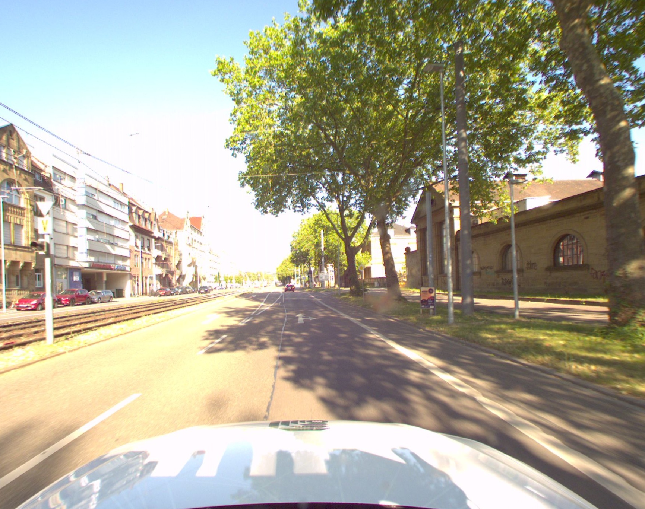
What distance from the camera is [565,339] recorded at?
8128 millimetres

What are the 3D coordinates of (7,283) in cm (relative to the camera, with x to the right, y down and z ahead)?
(-2813, 246, 2991)

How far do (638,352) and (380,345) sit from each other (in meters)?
4.72

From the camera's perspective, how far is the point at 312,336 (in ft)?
34.7

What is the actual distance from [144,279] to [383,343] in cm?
6278

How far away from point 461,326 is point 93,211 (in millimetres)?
49872

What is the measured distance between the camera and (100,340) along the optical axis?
9188mm

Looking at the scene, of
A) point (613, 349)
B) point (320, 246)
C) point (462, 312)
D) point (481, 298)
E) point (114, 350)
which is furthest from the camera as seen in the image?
point (320, 246)

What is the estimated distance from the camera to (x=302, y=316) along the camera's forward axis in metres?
17.4

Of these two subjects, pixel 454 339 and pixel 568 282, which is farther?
pixel 568 282

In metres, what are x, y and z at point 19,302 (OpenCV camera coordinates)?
(-23.92, 3.74, 26.42)

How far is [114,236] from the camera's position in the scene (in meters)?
51.8

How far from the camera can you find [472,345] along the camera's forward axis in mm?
9124

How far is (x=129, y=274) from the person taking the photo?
56.0 meters

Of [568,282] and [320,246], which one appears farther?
[320,246]

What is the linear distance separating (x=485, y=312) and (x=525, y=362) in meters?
8.45

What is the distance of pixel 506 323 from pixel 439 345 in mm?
3307

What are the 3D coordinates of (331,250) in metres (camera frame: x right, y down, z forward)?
(1.36, -0.55, 63.67)

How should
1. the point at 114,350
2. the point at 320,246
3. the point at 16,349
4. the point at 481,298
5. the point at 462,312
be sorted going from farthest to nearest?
the point at 320,246
the point at 481,298
the point at 462,312
the point at 16,349
the point at 114,350

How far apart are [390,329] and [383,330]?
12.5 inches

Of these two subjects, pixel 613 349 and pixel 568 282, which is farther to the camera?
pixel 568 282

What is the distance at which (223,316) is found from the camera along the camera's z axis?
662 inches

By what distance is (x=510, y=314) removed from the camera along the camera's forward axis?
1454 centimetres
